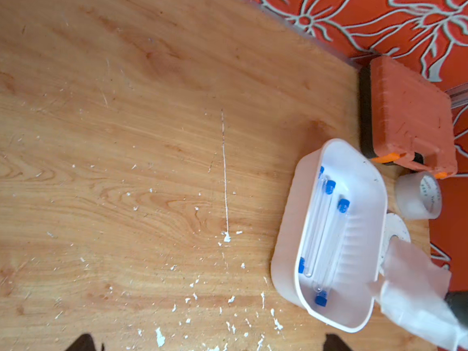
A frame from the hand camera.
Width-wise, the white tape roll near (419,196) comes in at 96 millimeters.
